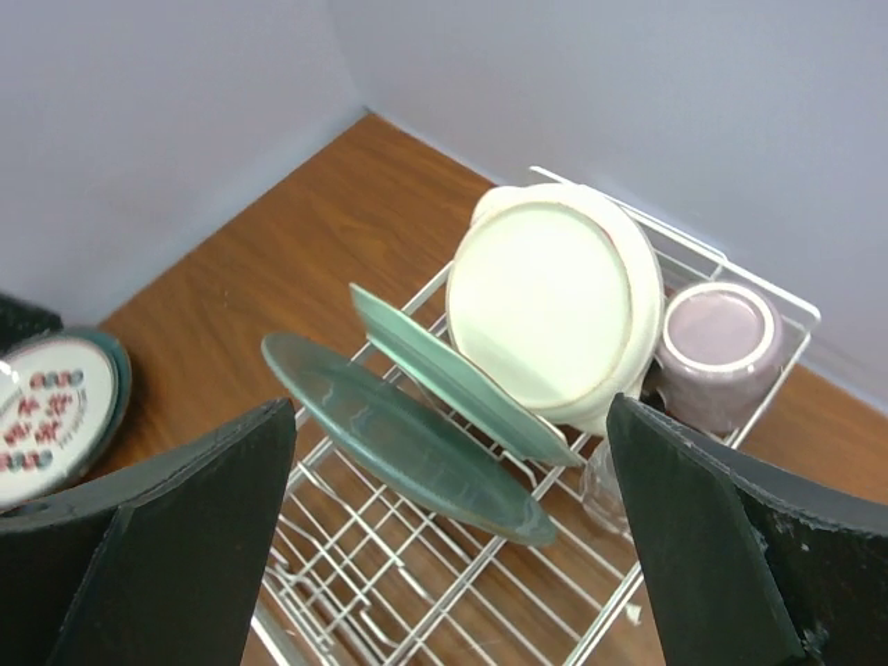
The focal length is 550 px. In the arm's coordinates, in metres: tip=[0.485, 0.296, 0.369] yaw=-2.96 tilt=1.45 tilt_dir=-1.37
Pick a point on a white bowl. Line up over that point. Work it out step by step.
White bowl: at (552, 283)
Going straight down, the gripper lands at: (503, 536)
Gap right in the image ≈ 0.042 m
Gap up in the image ≈ 0.188 m
Image right, in the arm's axes = (cos(yaw), sin(yaw)) = (cos(-2.96), sin(-2.96)) = (-0.984, -0.181)
Image up, in the arm's axes = (-sin(yaw), cos(yaw)) = (0.181, -0.984)
Move = gap right × image right + gap up × image up = 0.042 × (-0.984, -0.181) + 0.188 × (0.181, -0.984) = (-0.007, -0.193) m
Target = tip + move = (0.485, 0.296) + (-0.007, -0.193) = (0.478, 0.103) m
Distance to move = √((-0.007)² + (-0.193)²) = 0.193 m
Lined up to begin with (within 0.02 m)? 0.193 ≥ 0.02, so no
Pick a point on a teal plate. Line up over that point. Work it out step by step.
Teal plate: at (426, 360)
Going straight down, the gripper lands at: (503, 536)
Gap right in the image ≈ -0.035 m
Gap up in the image ≈ 0.087 m
Image right, in the arm's axes = (cos(yaw), sin(yaw)) = (cos(-2.96), sin(-2.96)) = (-0.984, -0.181)
Image up, in the arm's axes = (-sin(yaw), cos(yaw)) = (0.181, -0.984)
Move = gap right × image right + gap up × image up = -0.035 × (-0.984, -0.181) + 0.087 × (0.181, -0.984) = (0.050, -0.079) m
Target = tip + move = (0.485, 0.296) + (0.050, -0.079) = (0.535, 0.217) m
Distance to move = √(0.050² + (-0.079)²) = 0.093 m
Lined up to begin with (within 0.02 m)? 0.093 ≥ 0.02, so no
